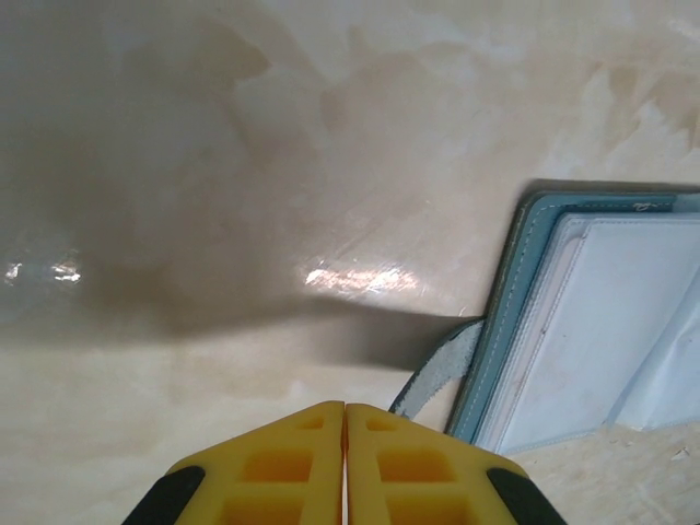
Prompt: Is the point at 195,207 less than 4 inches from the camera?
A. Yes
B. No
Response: A. Yes

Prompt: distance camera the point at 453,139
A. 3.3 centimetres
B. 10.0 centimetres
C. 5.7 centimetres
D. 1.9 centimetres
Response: B. 10.0 centimetres

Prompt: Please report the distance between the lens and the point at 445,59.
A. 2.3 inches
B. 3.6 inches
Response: B. 3.6 inches

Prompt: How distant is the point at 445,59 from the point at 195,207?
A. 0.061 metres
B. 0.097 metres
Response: A. 0.061 metres

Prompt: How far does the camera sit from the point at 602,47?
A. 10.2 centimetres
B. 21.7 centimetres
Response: A. 10.2 centimetres

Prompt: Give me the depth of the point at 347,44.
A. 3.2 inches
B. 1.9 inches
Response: A. 3.2 inches

